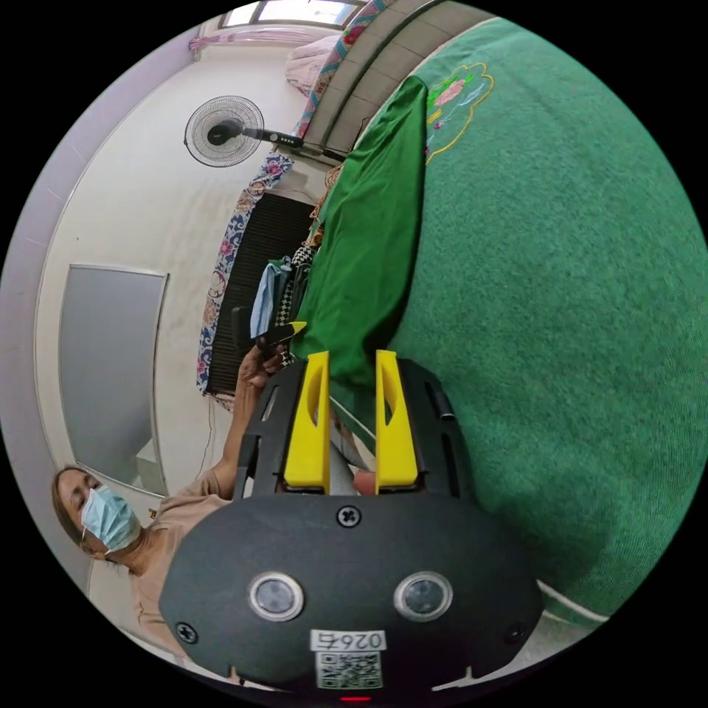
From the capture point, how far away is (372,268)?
0.901 ft

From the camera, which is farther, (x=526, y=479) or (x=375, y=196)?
(x=375, y=196)

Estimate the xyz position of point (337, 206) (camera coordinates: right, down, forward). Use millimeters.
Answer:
(-49, -396, 458)

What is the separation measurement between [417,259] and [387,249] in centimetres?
5.1

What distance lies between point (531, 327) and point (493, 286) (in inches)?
1.67

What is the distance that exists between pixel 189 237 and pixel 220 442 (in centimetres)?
181.0

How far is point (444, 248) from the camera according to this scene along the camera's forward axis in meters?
0.17

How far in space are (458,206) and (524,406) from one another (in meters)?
0.18

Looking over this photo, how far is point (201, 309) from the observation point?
137.5 cm

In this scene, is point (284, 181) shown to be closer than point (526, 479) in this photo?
No

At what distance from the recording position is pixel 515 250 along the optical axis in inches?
4.01

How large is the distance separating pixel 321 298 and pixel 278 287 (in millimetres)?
493

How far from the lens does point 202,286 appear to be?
134.6cm

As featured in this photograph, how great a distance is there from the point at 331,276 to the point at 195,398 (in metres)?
1.75

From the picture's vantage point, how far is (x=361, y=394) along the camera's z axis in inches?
10.33

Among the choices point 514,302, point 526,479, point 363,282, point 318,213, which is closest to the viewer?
point 526,479

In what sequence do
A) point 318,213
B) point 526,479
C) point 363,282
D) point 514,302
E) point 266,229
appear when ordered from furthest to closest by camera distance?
point 266,229 > point 318,213 > point 363,282 > point 514,302 > point 526,479

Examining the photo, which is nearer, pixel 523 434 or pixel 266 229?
pixel 523 434

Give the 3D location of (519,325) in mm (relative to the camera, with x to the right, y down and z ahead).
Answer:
(97, -20, 100)

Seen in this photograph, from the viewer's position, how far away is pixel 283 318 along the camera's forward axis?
2.975ft

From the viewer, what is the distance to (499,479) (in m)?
0.09

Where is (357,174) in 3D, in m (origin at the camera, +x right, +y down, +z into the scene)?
(0.003, -0.506, 0.439)

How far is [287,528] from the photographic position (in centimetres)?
4.2
